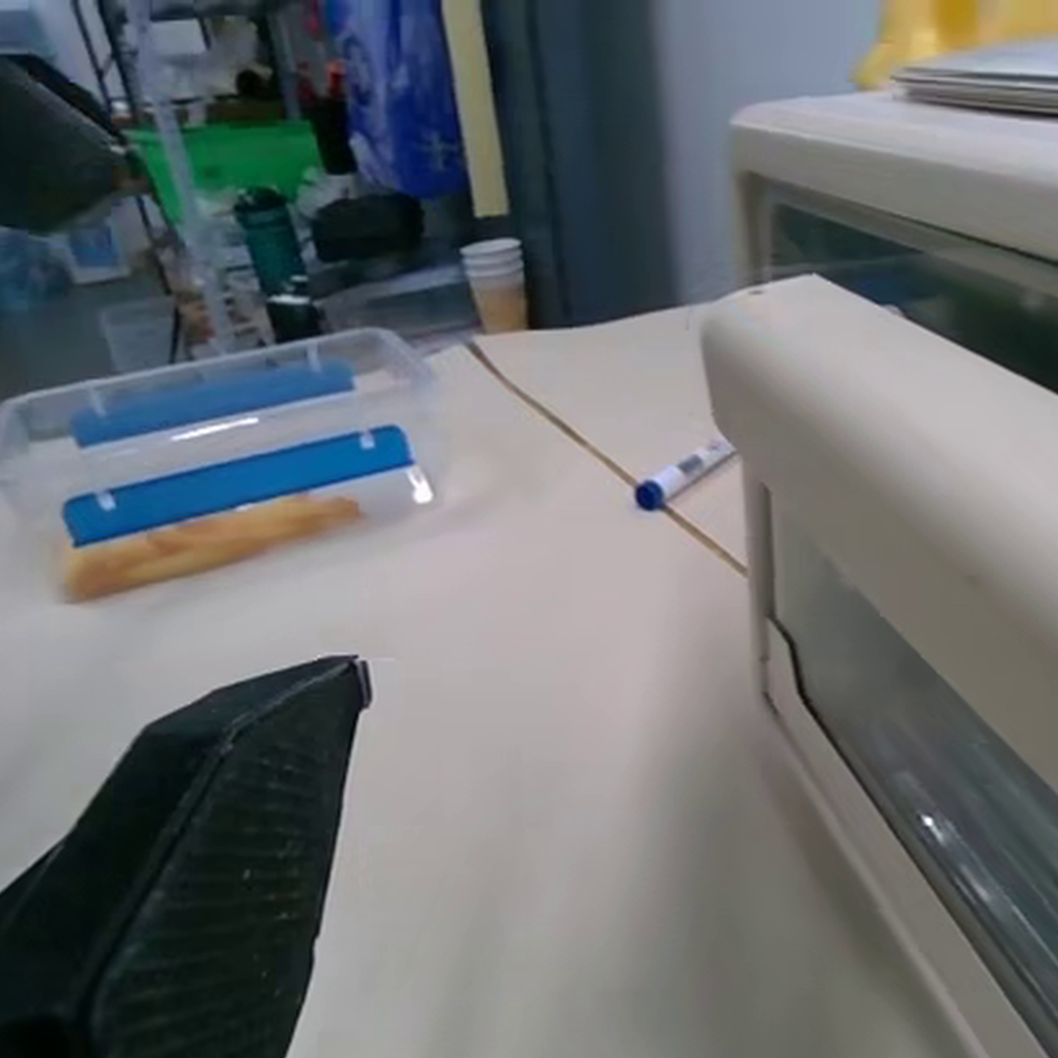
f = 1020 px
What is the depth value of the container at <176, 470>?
Roughly 43.7 cm.
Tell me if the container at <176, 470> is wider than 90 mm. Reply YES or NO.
YES
